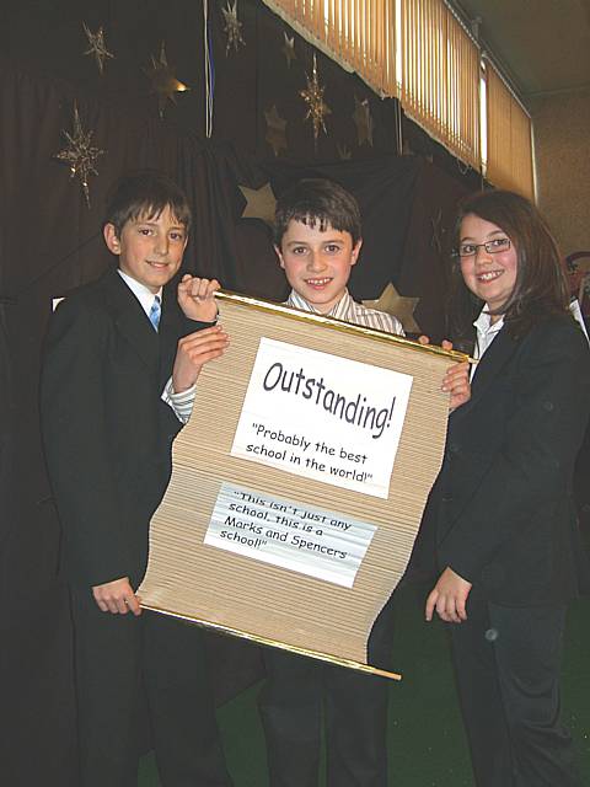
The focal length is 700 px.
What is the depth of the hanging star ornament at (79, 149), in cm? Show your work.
Endpoints: (74, 104), (88, 205)
Physical size ~ 30.5 cm
Size in pixels = sqrt((88 - 74)**2 + (205 - 104)**2) = 102 px
Distance = focal length * physical size / size in pixels = 700 * 30.5 / 102 = 209.3 cm
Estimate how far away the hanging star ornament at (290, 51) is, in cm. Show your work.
Endpoints: (286, 32), (289, 67)
Physical size ~ 17.2 cm
Size in pixels = sqrt((289 - 286)**2 + (67 - 32)**2) = 35 px
Distance = focal length * physical size / size in pixels = 700 * 17.2 / 35 = 344.0 cm
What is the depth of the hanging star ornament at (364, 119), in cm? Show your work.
Endpoints: (360, 99), (367, 147)
Physical size ~ 28.6 cm
Size in pixels = sqrt((367 - 360)**2 + (147 - 99)**2) = 49 px
Distance = focal length * physical size / size in pixels = 700 * 28.6 / 49 = 408.6 cm
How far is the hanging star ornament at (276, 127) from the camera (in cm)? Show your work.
Endpoints: (274, 105), (277, 156)
Physical size ~ 24.2 cm
Size in pixels = sqrt((277 - 274)**2 + (156 - 105)**2) = 51 px
Distance = focal length * physical size / size in pixels = 700 * 24.2 / 51 = 332.2 cm
